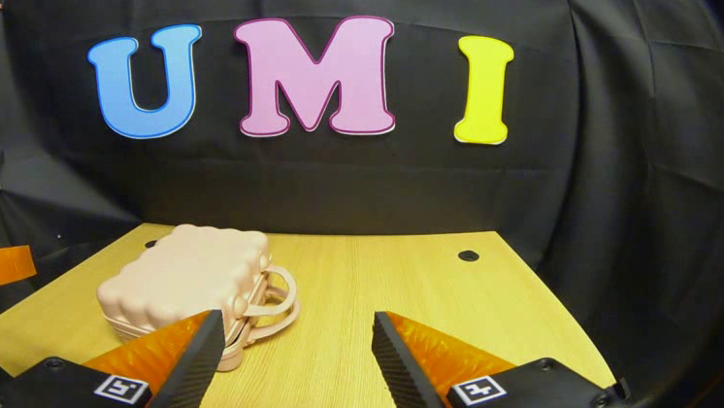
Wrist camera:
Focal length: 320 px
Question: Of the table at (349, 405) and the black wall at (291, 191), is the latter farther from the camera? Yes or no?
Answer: Yes.

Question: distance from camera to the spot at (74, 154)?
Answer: Roughly 58.2 centimeters.

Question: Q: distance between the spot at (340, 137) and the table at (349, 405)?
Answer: Roughly 60.2 centimeters.

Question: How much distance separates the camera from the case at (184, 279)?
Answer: Roughly 38.2 centimeters.

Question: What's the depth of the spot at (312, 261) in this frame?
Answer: Roughly 73.1 centimeters.

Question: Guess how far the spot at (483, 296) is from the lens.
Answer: Roughly 60.0 centimeters.

